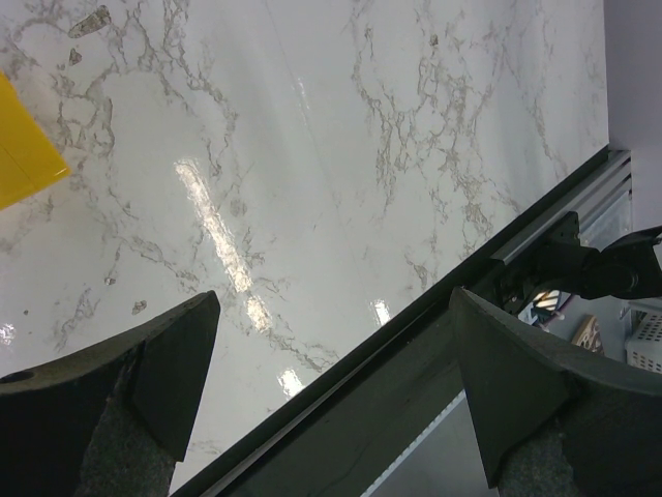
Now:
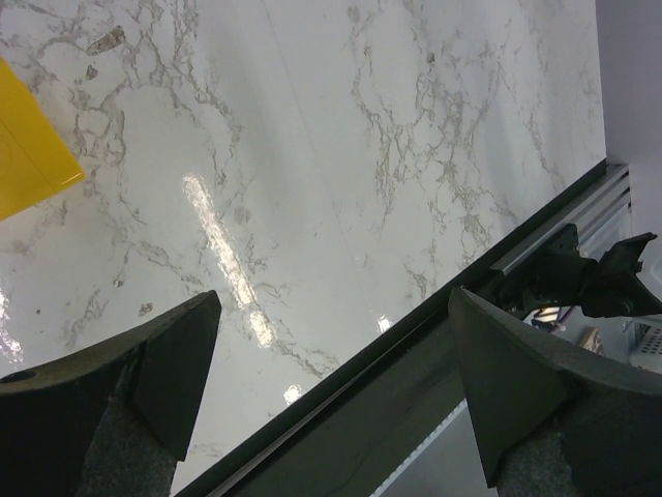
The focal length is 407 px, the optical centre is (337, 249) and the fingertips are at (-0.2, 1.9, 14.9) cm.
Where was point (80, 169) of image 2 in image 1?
[65, 162]
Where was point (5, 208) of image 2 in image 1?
out of view
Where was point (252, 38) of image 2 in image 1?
[248, 19]
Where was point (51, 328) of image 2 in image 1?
[40, 329]
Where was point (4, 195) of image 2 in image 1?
out of view
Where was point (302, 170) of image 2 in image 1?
[301, 159]
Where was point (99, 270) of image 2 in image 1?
[89, 268]
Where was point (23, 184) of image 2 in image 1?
[5, 181]
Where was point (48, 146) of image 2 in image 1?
[28, 139]
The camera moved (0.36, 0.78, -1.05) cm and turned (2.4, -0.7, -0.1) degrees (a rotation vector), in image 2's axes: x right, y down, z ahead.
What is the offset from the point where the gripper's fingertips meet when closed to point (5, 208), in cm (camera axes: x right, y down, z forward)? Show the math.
Same point in image 1: out of view, so can't triangulate
Depth by eye ≈ 17.8 cm
Right of the camera ≈ -14.7 cm
Down from the camera ≈ -1.8 cm
From the fingertips = (right, down, depth) - fingertips = (-14.7, -1.8, 17.8) - (-0.2, 1.9, 14.9) = (-14.5, -3.7, 2.9) cm
If I closed now, would that point be between the fingertips? no
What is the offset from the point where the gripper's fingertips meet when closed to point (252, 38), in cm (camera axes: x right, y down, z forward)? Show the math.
Same point in image 1: (248, 19)
Lens distortion: small
Without the rotation = (248, 19) rotated by (-2.4, 0.7, 0.1) degrees = (255, 41)
Shift in x = 255 - 252 = 3 px, too small to triangulate
Depth by eye ≈ 29.0 cm
Right of the camera ≈ -6.1 cm
Down from the camera ≈ -15.2 cm
From the fingertips = (right, down, depth) - fingertips = (-6.1, -15.2, 29.0) - (-0.2, 1.9, 14.9) = (-5.9, -17.1, 14.1) cm
If I closed now, would that point be between the fingertips? no
